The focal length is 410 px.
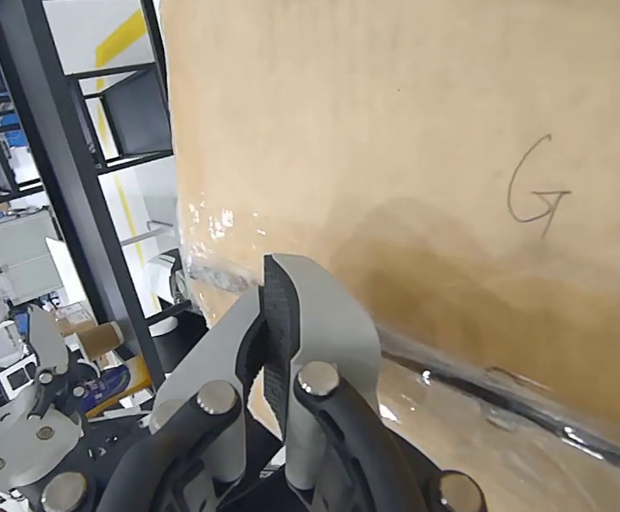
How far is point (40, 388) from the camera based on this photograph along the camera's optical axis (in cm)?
27.5

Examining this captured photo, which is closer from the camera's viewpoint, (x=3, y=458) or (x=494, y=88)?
(x=494, y=88)

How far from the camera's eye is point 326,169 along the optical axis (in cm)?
13.0

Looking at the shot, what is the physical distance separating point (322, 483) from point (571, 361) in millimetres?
59

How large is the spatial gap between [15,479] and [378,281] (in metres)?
0.31

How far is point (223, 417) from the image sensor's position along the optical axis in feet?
0.26

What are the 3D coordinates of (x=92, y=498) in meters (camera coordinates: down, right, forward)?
(0.041, -0.036, 0.065)

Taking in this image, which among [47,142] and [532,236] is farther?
[47,142]

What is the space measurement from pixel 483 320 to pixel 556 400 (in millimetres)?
23

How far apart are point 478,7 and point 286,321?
81mm

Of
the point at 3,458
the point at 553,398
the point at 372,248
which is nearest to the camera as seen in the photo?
the point at 553,398

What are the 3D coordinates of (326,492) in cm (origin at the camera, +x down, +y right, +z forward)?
(4.8, 0.3, 8.1)

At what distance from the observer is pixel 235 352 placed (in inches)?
3.86

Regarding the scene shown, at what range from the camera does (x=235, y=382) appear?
0.09m

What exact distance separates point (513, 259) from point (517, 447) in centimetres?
5.2

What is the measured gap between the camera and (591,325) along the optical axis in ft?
0.28

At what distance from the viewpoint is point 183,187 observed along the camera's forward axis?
206 millimetres

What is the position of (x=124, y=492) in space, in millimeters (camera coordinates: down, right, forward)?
(38, -30, 63)

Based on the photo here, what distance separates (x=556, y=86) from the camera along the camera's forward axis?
0.255 ft

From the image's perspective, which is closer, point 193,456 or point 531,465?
point 193,456

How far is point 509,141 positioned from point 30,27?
2.100 feet

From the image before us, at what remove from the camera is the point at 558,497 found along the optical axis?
4.07 inches

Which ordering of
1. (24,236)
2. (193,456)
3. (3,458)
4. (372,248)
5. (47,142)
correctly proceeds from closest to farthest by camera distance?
(193,456)
(372,248)
(3,458)
(47,142)
(24,236)
